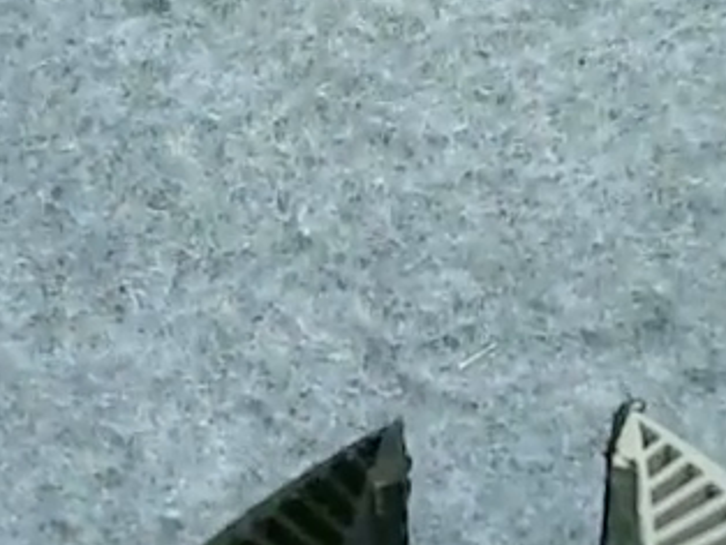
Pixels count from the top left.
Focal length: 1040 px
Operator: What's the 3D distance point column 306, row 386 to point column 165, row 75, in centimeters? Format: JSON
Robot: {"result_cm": 6}
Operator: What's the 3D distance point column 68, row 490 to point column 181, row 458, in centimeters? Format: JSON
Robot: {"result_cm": 2}
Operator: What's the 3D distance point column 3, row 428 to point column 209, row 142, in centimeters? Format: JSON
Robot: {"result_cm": 6}
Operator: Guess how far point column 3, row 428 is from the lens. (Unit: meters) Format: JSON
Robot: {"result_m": 0.17}
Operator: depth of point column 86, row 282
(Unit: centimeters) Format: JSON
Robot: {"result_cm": 17}
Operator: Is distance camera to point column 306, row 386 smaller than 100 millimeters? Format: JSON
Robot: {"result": false}
